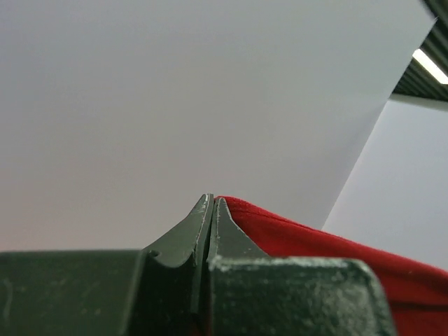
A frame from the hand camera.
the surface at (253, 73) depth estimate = 61.4 cm
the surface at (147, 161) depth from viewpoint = 59.3 cm
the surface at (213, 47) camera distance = 54.2 cm
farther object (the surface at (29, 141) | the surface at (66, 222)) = the surface at (66, 222)
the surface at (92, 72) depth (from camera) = 46.2 cm
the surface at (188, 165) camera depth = 64.7 cm
